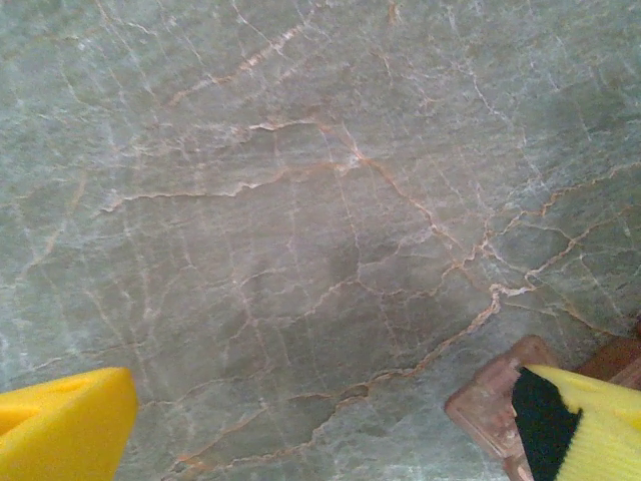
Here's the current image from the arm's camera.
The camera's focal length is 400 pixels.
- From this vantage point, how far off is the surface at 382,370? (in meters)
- I'd say 0.135m.
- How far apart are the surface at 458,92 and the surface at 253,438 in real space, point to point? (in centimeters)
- I get 14.1cm.
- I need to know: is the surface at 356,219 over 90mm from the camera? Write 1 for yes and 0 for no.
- 1
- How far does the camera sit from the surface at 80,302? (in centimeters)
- I'd say 15.1cm.
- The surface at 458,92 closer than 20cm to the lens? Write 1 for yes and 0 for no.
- 1
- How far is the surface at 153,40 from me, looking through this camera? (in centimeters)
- 15.2cm from the camera.
